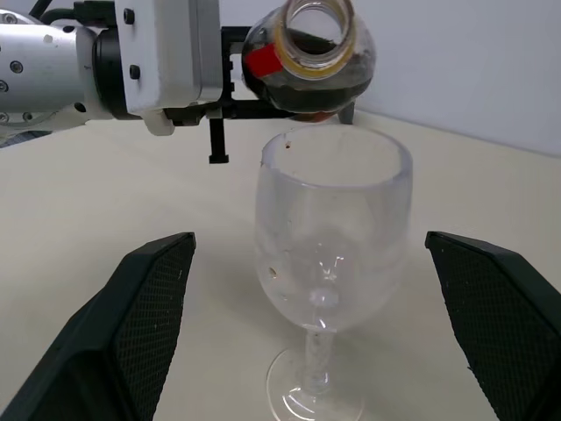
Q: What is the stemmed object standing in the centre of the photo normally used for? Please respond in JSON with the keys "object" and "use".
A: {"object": "stemmed glass", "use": "holding beverages for drinking"}
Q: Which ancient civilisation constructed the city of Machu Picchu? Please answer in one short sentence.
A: Machu Picchu was constructed by the Inca civilisation.
Q: Does pixel (161, 310) or pixel (381, 394) sit farther from the camera?
A: Pixel (381, 394) is deeper.
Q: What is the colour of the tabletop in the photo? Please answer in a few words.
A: Cream or off-white
Q: Need the closer of pixel (135, 388) and the dark drink at (307, 98) to the camera.
A: Pixel (135, 388) is nearer.
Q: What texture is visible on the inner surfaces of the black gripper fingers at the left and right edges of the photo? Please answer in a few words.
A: A fine, mesh-like grid texture
Q: Compare pixel (310, 85) with pixel (228, 378): which one is closer to the camera?
A: Going with pixel (310, 85).
